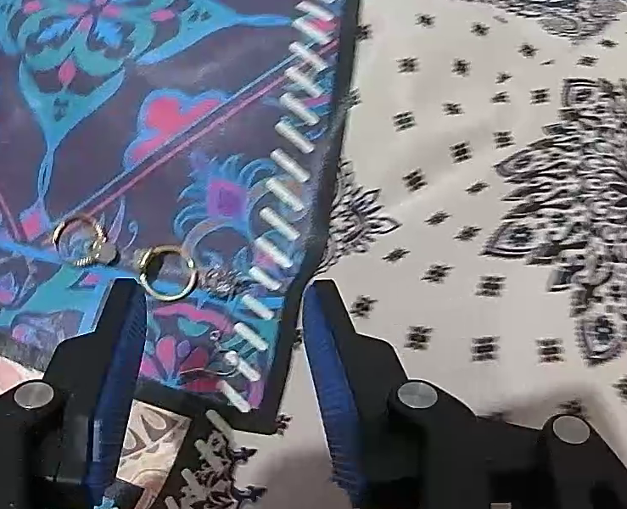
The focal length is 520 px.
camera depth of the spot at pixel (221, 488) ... 5.3 inches
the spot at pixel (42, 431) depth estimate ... 2.8 inches
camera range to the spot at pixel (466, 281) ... 5.4 inches
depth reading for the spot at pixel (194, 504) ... 5.2 inches
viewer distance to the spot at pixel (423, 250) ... 6.1 inches
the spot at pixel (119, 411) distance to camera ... 3.4 inches
